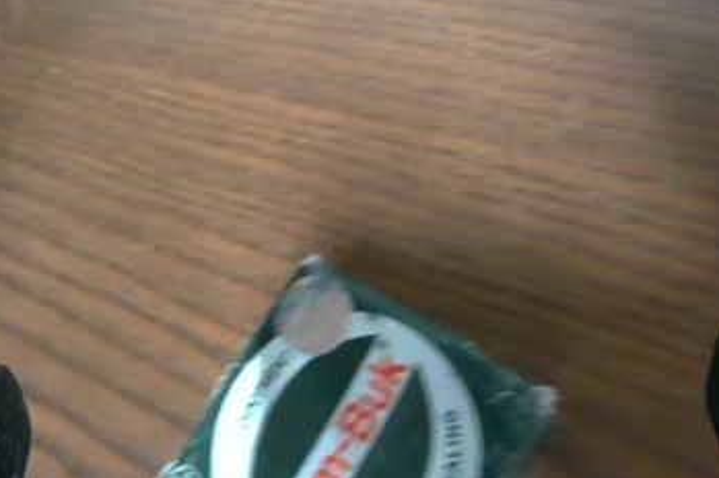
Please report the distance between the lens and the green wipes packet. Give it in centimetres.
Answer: 13.4
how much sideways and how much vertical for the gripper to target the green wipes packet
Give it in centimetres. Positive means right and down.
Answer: 0.6, 3.3
